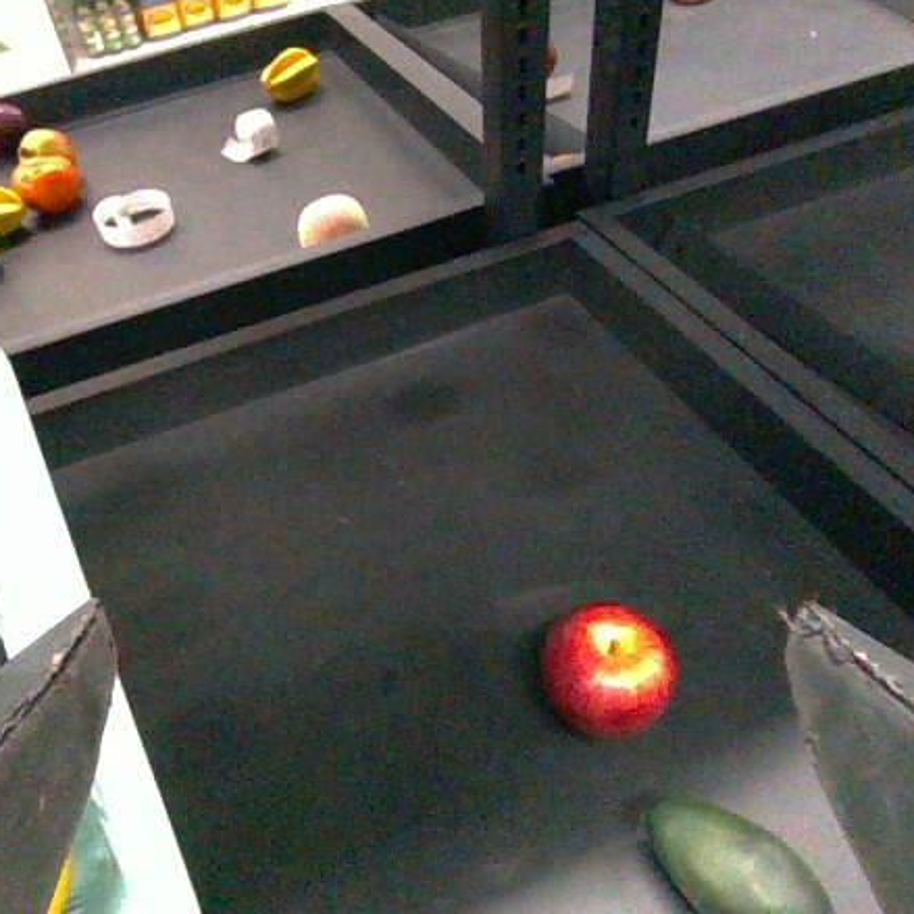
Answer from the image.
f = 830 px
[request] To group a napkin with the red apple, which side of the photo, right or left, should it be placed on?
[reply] right
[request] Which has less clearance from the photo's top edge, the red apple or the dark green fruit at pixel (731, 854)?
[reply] the red apple
